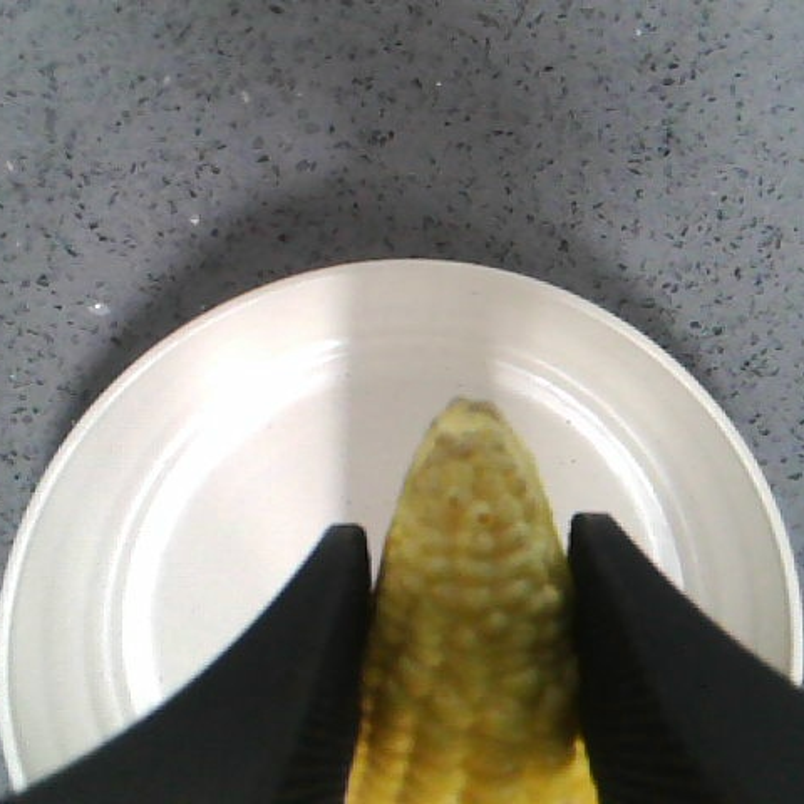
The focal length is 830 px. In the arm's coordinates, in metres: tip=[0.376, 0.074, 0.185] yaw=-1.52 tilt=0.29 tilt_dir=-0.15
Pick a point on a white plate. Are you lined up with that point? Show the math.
White plate: at (185, 486)
Where the gripper would land: (470, 566)
Offset right in the picture ≈ -0.065 m
Offset up in the picture ≈ -0.014 m, ignoring height (the point only appears above the landing spot because of the viewpoint)
Picture right, in the arm's axes = (cos(yaw), sin(yaw)) = (cos(-1.52), sin(-1.52)) = (0.051, -0.999)
Picture up, in the arm's axes = (-sin(yaw), cos(yaw)) = (0.999, 0.051)
Move = offset right × picture right + offset up × picture up = -0.065 × (0.051, -0.999) + (-0.014) × (0.999, 0.051) = (-0.017, 0.064) m
Target = tip + move = (0.376, 0.074) + (-0.017, 0.064) = (0.359, 0.138) m
Distance to move = √((-0.017)² + 0.064²) = 0.066 m
Lined up (within 0.02 m)? 0.066 ≥ 0.02, so no
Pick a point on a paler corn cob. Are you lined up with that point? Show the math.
Paler corn cob: at (471, 622)
Where the gripper would land: (470, 566)
Offset right in the picture ≈ -0.001 m
Offset up in the picture ≈ 0.001 m
Picture right, in the arm's axes = (cos(yaw), sin(yaw)) = (cos(-1.52), sin(-1.52)) = (0.051, -0.999)
Picture up, in the arm's axes = (-sin(yaw), cos(yaw)) = (0.999, 0.051)
Move = offset right × picture right + offset up × picture up = -0.001 × (0.051, -0.999) + 0.001 × (0.999, 0.051) = (0.001, 0.001) m
Target = tip + move = (0.376, 0.074) + (0.001, 0.001) = (0.377, 0.075) m
Distance to move = √(0.001² + 0.001²) = 0.001 m
Lined up (within 0.02 m)? 0.001 < 0.02, so yes
